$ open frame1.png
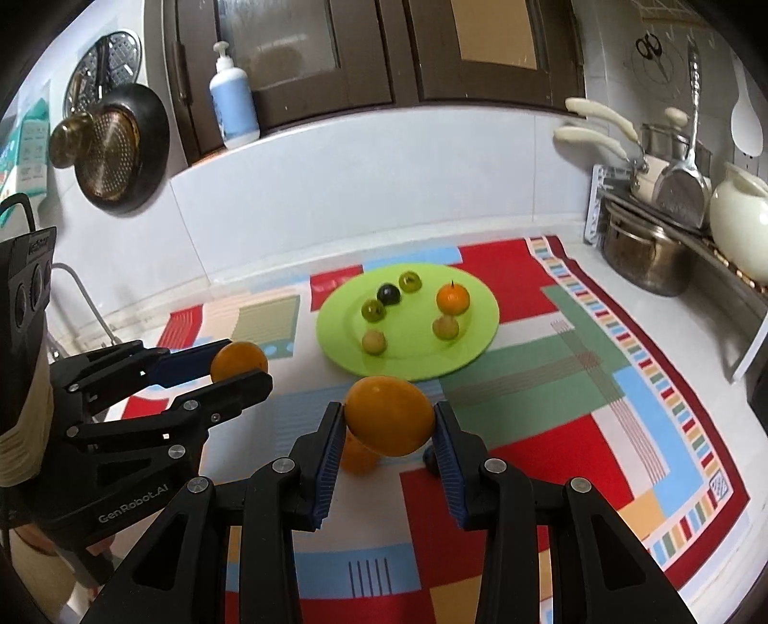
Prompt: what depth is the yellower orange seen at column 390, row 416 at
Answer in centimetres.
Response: Estimated at 10.6 cm.

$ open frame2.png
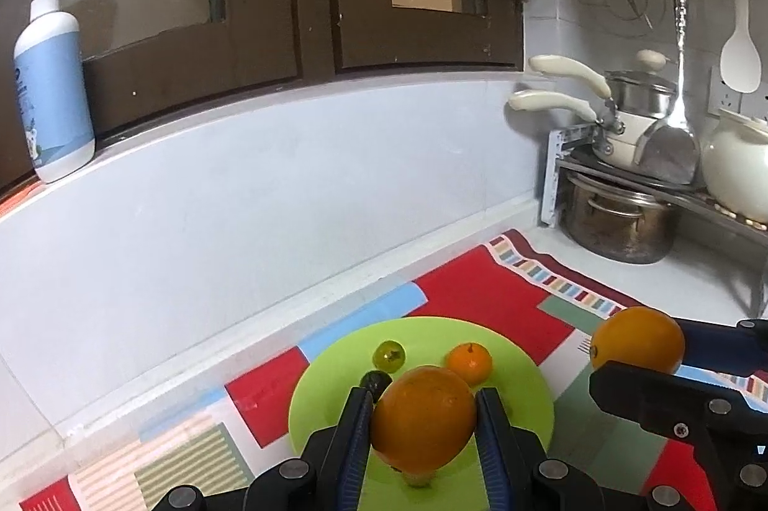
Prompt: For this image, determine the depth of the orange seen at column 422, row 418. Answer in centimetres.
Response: The depth is 10.4 cm.

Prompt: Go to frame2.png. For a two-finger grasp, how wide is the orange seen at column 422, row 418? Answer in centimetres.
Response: 3.5 cm wide.

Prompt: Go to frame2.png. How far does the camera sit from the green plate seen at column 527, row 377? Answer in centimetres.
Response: Maybe 32.8 cm.

